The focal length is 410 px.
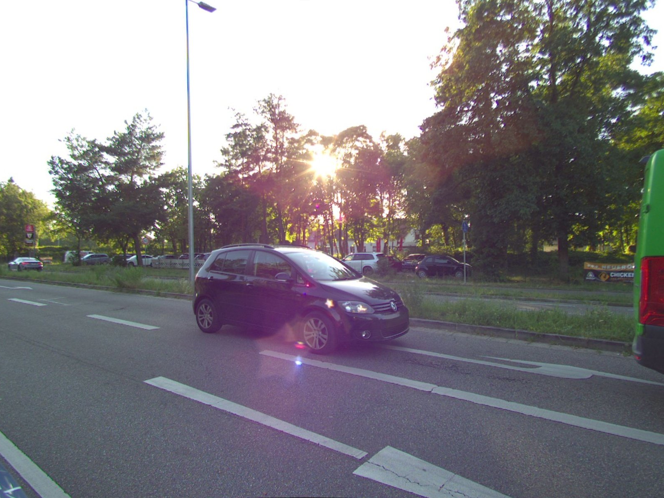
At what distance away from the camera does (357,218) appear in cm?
4279

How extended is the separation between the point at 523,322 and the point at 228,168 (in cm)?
5387

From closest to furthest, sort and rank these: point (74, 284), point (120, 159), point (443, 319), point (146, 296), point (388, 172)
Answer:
point (443, 319) → point (146, 296) → point (74, 284) → point (120, 159) → point (388, 172)

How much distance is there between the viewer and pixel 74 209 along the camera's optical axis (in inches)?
1438

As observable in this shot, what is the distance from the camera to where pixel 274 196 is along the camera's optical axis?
192 feet

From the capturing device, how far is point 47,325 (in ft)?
27.3

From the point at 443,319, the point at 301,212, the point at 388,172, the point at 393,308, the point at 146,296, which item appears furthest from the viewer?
the point at 388,172

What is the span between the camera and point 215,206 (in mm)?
54141

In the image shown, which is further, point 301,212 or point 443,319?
point 301,212

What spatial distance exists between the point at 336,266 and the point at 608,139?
16.9 m

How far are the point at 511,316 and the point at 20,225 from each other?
78.3m

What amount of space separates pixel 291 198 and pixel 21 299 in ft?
111

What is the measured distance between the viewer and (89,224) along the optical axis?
113 ft

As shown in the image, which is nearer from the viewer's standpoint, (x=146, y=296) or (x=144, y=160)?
(x=146, y=296)

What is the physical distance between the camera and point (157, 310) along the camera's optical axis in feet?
34.5

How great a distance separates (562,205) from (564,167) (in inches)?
115

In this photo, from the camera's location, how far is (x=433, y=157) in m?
21.2

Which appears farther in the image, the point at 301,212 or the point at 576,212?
the point at 301,212

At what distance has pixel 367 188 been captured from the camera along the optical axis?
4851 cm

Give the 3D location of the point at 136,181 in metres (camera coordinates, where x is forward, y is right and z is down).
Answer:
(39.63, -19.23, -6.48)

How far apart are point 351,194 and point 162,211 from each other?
61.3 feet

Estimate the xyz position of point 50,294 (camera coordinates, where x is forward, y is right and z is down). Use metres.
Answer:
(14.76, -10.45, 1.65)

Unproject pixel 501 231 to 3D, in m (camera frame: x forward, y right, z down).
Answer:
(24.08, 9.57, -0.97)
